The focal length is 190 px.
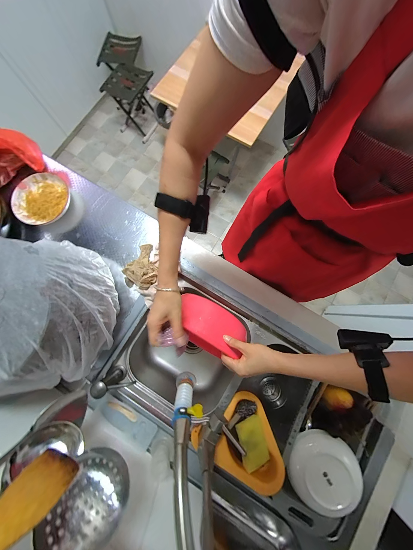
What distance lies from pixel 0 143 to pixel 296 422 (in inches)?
49.76

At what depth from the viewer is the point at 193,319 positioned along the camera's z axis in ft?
1.361

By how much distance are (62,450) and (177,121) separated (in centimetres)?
53.4

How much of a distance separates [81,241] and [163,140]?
1.644m

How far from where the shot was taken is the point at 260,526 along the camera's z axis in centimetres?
51.6

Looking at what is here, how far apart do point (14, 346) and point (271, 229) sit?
1.736 feet

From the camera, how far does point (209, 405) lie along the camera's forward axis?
61.7 cm

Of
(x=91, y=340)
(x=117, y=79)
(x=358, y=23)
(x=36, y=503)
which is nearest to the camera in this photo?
(x=358, y=23)

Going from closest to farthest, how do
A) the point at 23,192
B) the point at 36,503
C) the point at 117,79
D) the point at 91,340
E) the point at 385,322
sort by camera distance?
the point at 36,503, the point at 91,340, the point at 23,192, the point at 385,322, the point at 117,79

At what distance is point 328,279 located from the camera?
44.3 centimetres

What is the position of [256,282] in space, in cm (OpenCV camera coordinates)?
(16.7, 2.5, 63.6)

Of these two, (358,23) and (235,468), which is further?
(235,468)

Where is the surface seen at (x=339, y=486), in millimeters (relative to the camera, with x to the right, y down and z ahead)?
(359, 570, 510)

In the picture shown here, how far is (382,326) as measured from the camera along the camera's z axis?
2.890 ft

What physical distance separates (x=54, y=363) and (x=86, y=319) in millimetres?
102

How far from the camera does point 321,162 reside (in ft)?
0.617

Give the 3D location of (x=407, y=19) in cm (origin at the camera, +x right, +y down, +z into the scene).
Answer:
(13.0, -16.6, 12.2)

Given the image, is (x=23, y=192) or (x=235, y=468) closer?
(x=235, y=468)

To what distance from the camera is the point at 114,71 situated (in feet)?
4.571

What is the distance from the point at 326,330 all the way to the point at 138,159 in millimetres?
1964

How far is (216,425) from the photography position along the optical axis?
1.612 ft

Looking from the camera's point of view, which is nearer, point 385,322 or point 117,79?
point 385,322

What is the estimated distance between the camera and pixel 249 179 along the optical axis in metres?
1.691
